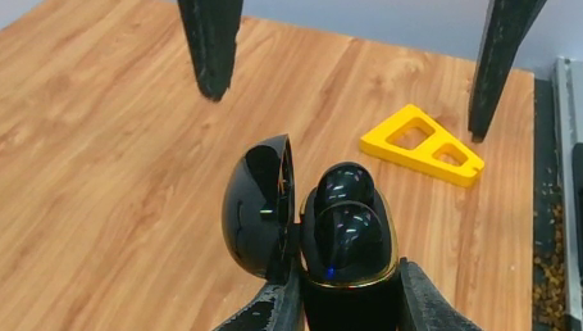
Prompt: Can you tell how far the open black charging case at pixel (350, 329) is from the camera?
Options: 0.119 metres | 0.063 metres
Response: 0.119 metres

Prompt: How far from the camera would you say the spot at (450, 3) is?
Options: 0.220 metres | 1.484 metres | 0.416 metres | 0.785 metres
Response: 0.785 metres

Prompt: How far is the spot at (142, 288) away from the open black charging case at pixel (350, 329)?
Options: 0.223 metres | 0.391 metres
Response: 0.391 metres

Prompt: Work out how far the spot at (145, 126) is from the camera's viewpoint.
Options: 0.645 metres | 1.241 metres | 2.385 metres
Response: 0.645 metres

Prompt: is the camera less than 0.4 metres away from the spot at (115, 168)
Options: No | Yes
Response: No

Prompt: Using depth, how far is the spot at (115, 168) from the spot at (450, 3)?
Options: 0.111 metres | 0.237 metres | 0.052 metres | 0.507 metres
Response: 0.507 metres

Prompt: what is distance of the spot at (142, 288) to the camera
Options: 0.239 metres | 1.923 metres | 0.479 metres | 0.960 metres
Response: 0.479 metres

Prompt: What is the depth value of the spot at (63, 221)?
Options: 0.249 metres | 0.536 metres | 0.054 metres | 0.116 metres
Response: 0.536 metres

